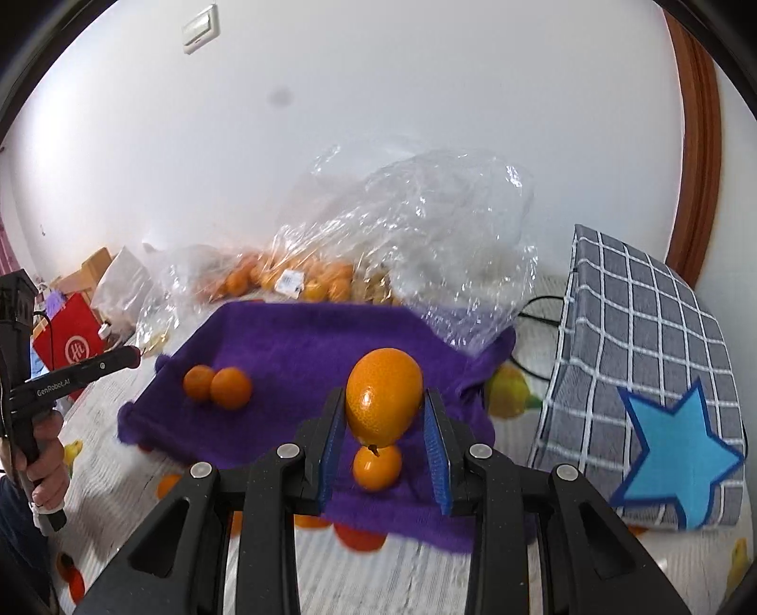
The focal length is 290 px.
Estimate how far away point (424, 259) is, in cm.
31.8
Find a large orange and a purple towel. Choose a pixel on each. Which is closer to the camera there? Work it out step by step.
Large orange: pixel (384, 385), depth ≈ 11.0 cm
Purple towel: pixel (298, 351), depth ≈ 31.4 cm
Depths: 11.0 < 31.4
Closer to the camera: large orange
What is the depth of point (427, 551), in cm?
14.1
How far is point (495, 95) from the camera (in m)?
0.280
